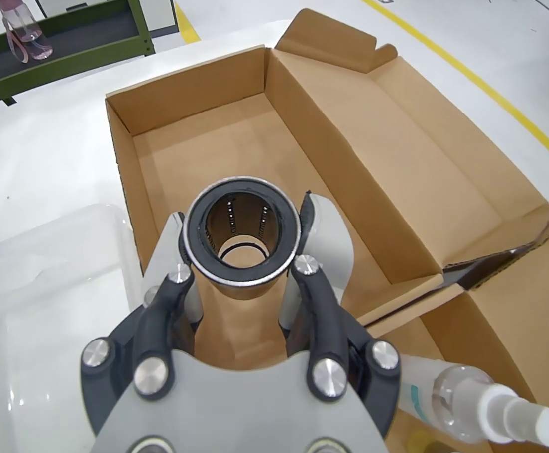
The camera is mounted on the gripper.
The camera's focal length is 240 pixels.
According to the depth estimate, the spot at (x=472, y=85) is 138.7 cm from the camera.
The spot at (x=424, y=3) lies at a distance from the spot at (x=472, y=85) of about 107.3 cm.
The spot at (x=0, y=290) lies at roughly 18.2 cm from the camera.
